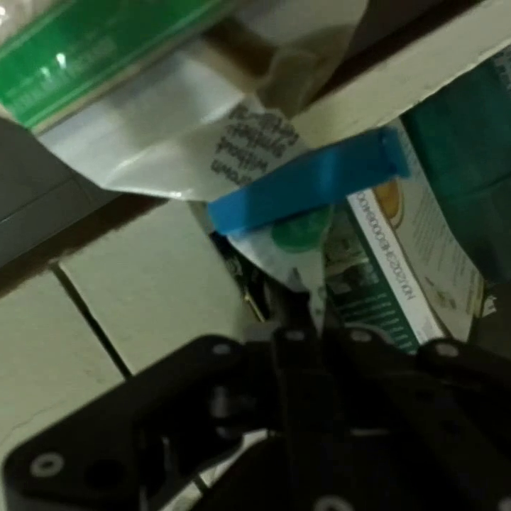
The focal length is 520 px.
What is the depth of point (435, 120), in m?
0.323
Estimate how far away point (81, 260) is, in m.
0.165
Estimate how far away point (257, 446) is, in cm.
9.2
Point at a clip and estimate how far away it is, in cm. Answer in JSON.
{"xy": [306, 185], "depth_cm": 13.4}
